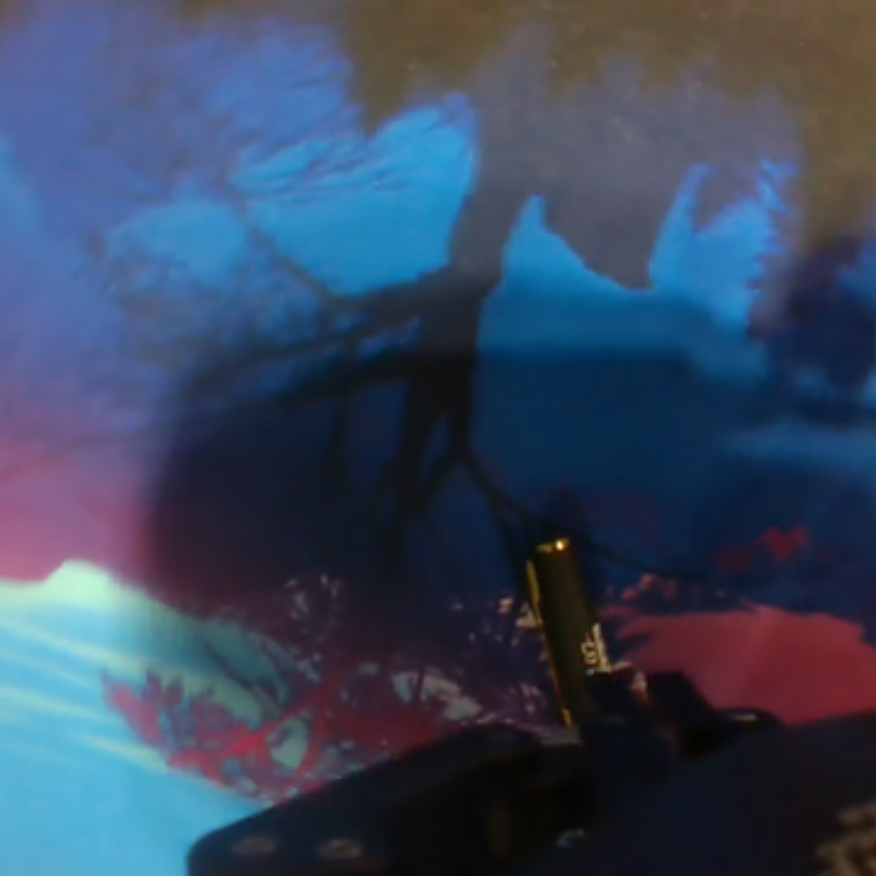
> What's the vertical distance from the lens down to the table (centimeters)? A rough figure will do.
27 cm.
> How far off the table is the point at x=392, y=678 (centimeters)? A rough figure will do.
0 cm.
